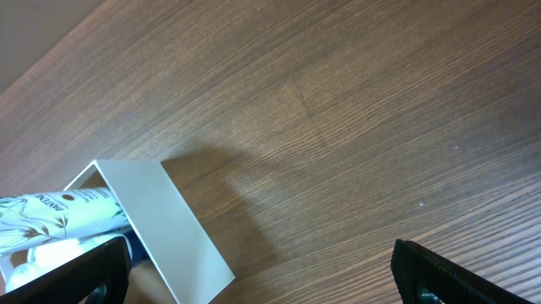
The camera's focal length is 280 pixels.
Quick check: how far is pixel 389,139 from pixel 294,275? Report lengths in centimeters. Roughly is fine. Format: JSON Answer: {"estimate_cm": 19}
What distance separates pixel 122,85 from the camera? Report lengths in centimeters. Roughly is fine. Format: JSON Answer: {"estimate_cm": 41}
Which is further off, pixel 193,37 or pixel 498,22? Format: JSON Answer: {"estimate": "pixel 193,37"}
